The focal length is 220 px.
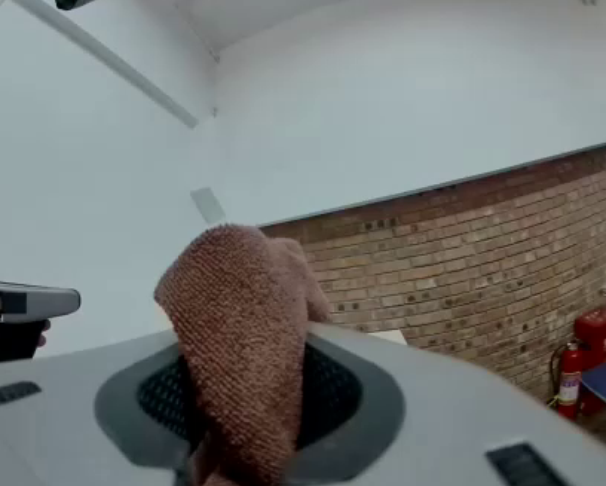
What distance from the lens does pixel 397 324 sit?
1.209 m

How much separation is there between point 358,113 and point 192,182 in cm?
112.8

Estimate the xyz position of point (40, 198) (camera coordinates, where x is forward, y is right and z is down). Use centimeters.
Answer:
(44.4, -89.6, -13.0)

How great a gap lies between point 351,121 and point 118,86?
53.82 inches

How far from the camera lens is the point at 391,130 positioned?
120.1 cm

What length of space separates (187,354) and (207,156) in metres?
1.485

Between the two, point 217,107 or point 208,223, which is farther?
point 217,107

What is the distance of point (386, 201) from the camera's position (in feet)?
4.305

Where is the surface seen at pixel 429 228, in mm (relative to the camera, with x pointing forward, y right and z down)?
(1234, 711, -69)

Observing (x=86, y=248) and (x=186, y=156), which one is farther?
(x=186, y=156)

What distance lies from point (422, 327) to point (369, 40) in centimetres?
190.5

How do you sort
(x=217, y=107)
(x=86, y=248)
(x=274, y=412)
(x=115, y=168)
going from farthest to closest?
(x=217, y=107)
(x=115, y=168)
(x=86, y=248)
(x=274, y=412)

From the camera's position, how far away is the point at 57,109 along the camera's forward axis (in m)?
0.470

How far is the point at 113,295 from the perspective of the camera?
709mm

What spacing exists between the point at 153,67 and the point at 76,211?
1.039 metres

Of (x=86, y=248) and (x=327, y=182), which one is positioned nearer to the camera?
(x=86, y=248)

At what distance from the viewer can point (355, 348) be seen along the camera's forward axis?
3.38 inches

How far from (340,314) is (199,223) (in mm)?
1007

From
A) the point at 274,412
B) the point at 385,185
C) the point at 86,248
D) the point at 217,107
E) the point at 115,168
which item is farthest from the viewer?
the point at 217,107

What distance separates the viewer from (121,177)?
0.794m

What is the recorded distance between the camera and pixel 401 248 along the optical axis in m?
1.259

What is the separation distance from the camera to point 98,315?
0.631 m

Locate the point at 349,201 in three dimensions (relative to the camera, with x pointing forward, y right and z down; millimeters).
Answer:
(1218, 255, -219)
